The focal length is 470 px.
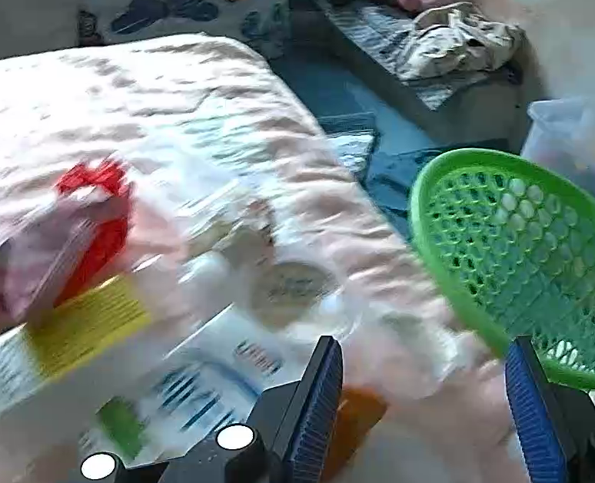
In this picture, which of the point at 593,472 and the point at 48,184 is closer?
the point at 593,472

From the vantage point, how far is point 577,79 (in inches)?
34.73

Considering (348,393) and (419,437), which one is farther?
(419,437)

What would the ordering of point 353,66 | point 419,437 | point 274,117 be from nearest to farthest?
point 419,437, point 274,117, point 353,66

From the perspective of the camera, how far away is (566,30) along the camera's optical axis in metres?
0.87

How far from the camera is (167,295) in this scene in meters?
0.23

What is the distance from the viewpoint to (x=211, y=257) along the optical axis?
0.825 ft

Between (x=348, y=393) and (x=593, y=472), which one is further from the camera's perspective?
(x=348, y=393)

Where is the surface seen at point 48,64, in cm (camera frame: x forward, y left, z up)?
(45.0, 29.1, 18.7)

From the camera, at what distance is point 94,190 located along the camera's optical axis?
0.772 ft

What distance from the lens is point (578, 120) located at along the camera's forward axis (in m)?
0.81

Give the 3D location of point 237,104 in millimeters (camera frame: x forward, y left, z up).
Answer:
(447, 62, 131)

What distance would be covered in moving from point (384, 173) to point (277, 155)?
1.782ft

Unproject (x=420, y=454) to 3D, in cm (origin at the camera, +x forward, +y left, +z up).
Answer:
(22.8, -6.0, -11.4)

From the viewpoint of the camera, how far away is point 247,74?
1.590 ft

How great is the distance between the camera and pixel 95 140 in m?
0.37

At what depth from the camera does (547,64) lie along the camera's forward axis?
94.4 cm

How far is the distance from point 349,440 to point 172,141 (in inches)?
11.35

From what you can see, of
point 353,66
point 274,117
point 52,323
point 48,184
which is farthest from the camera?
point 353,66

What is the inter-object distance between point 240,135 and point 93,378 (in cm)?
27.2

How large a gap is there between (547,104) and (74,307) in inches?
31.56

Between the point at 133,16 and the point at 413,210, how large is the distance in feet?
3.08

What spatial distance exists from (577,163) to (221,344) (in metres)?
0.66
